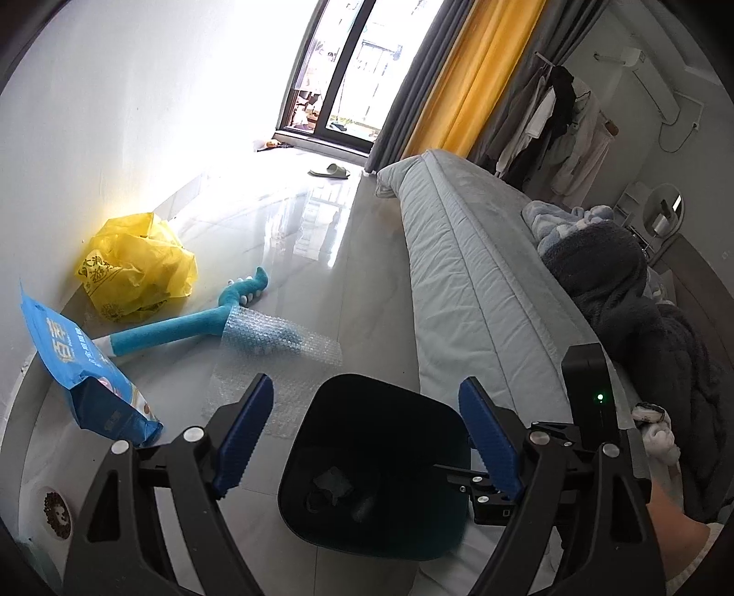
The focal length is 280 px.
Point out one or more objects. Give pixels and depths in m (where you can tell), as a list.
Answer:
- yellow plastic bag [137, 266]: 0.499 m
- blue food pouch [79, 366]
- blue plush toy [184, 326]: 0.544 m
- bubble wrap sheet [275, 353]: 0.627 m
- bin [381, 527]
- bed [481, 297]: 0.420 m

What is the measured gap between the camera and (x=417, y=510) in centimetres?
34.0

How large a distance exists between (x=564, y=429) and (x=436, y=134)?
6.004ft

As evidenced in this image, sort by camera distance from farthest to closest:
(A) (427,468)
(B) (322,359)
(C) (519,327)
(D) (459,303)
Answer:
(B) (322,359) > (D) (459,303) > (A) (427,468) > (C) (519,327)

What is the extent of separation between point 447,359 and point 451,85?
1.723 meters

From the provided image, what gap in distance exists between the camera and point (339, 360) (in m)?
0.685

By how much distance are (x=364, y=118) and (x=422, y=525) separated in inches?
90.91

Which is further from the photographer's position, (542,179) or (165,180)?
(542,179)

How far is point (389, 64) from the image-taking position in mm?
1486

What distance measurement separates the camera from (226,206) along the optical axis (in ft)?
3.270

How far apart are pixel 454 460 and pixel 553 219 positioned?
1.622 ft

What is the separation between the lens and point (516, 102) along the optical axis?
1222 millimetres

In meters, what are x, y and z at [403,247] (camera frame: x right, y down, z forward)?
(0.167, -0.241, 1.192)

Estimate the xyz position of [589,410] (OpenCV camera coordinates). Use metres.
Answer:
(0.125, 0.059, 0.112)

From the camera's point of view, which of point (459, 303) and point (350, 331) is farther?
point (350, 331)

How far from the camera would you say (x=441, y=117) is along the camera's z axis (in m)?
1.450

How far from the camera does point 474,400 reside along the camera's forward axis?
9.9cm

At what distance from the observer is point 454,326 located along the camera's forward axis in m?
0.445
